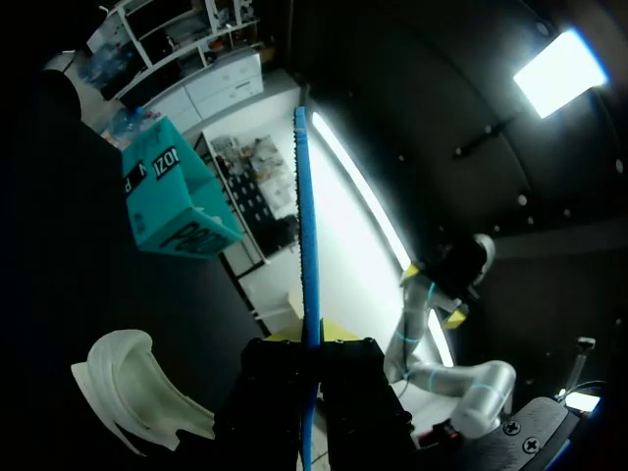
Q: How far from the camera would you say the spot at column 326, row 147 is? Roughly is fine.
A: That's 342 cm.
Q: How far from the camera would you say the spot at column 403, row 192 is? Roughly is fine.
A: That's 317 cm.
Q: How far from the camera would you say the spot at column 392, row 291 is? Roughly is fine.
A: That's 323 cm.
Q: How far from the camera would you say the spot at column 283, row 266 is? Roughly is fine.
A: That's 301 cm.
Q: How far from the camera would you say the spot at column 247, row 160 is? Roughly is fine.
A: That's 314 cm.
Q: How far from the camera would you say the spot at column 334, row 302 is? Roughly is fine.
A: That's 308 cm.
